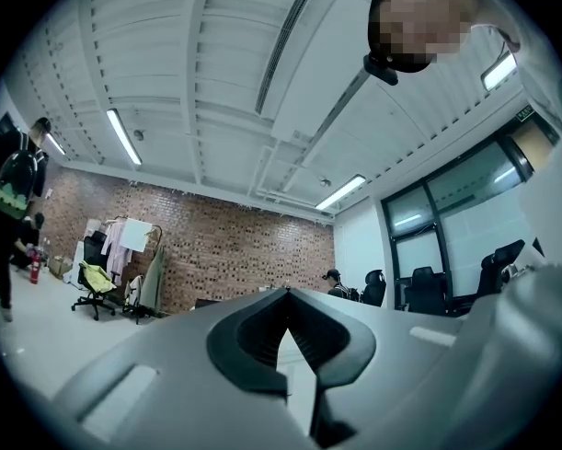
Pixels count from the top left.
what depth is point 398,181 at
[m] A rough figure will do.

2.0 m

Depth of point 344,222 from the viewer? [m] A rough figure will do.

3.2 m

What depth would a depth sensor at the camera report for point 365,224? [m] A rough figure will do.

2.6 m

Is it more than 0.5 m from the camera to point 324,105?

Yep

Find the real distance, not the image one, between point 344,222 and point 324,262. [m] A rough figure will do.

1.1 m

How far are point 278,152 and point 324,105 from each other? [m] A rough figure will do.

1.1 m

